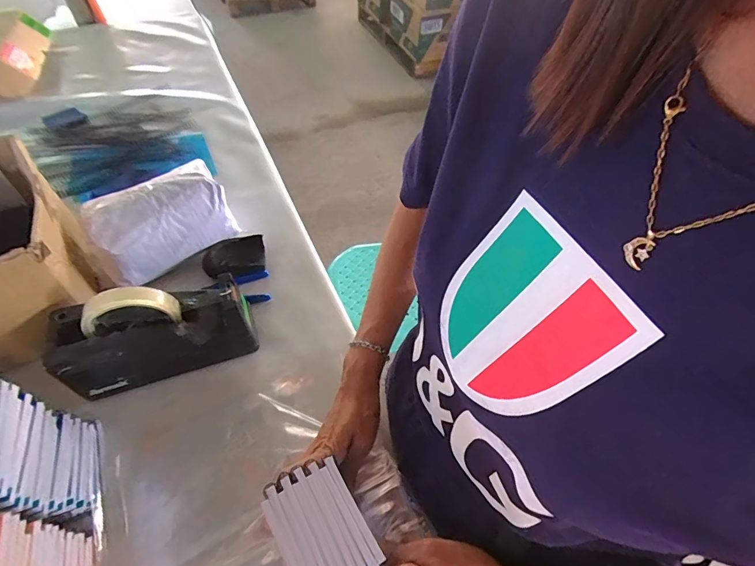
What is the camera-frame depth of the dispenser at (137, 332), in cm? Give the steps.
Edge pixels: (42, 364), (253, 321)
True size across the view ≈ 25.2 cm
Size in the image = √((253 - 42)² + (364 - 321)²) = 215 px
Focal length ≈ 410 px
Depth = focal length × true size / size in the image = 410 × 25.2 / 215 = 48.1 cm
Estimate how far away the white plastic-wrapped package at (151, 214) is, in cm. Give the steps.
Edge pixels: (96, 252), (226, 199)
True size across the view ≈ 20.2 cm
Size in the image = √((226 - 96)² + (252 - 199)²) = 140 px
Depth = focal length × true size / size in the image = 410 × 20.2 / 140 = 59.2 cm
